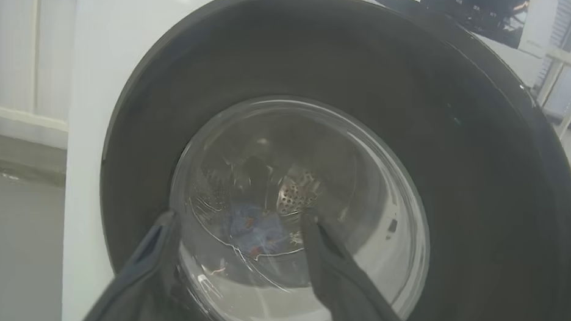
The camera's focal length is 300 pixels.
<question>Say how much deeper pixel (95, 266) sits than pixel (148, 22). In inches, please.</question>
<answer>Pixel (95, 266) is 3.5 inches farther back.</answer>
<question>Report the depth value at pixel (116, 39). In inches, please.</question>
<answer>Looks like 12.8 inches.</answer>
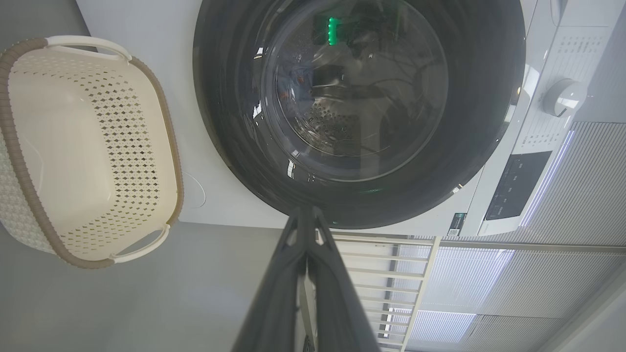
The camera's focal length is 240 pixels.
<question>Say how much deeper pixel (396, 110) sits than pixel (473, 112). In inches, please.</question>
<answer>Pixel (396, 110) is 3.0 inches farther back.</answer>
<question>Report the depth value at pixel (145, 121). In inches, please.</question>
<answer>Looks like 16.7 inches.</answer>
